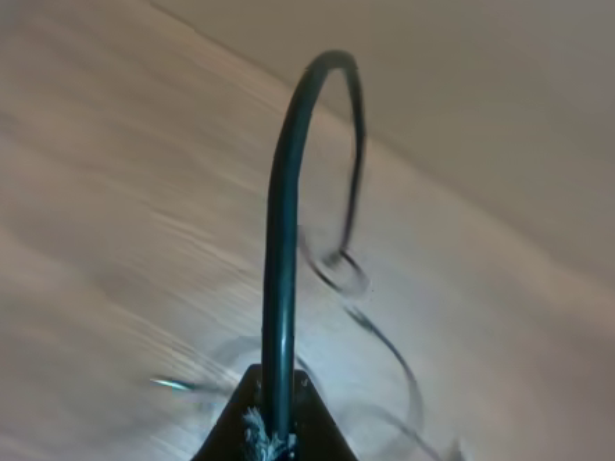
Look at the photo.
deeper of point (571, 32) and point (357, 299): Point (357, 299).
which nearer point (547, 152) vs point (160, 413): Point (160, 413).
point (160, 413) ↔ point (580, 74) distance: 553 mm.
